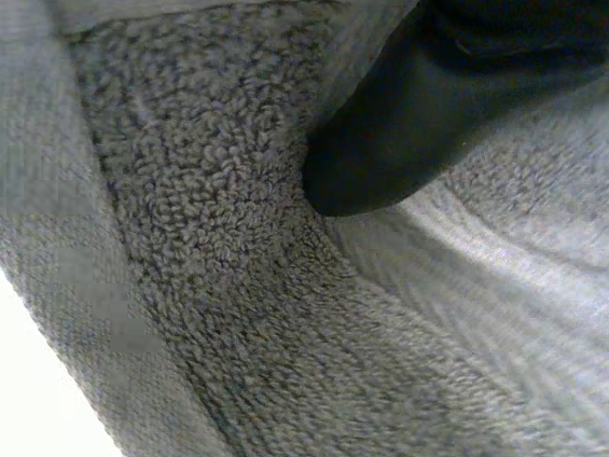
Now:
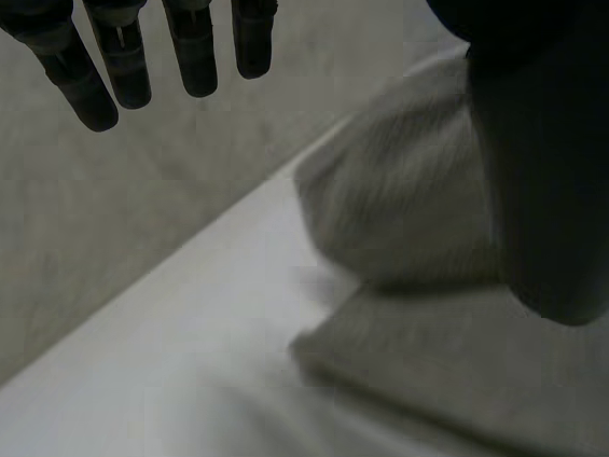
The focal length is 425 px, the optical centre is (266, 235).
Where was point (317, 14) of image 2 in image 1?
out of view
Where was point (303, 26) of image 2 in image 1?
out of view
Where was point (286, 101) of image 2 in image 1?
out of view
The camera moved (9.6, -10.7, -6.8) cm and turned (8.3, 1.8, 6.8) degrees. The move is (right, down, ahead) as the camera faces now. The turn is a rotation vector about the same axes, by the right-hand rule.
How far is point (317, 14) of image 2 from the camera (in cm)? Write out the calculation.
Same point in image 1: out of view, so can't triangulate
Depth ≈ 80.5 cm
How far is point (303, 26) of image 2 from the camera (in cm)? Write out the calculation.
Same point in image 1: out of view, so can't triangulate
Depth ≈ 79.2 cm
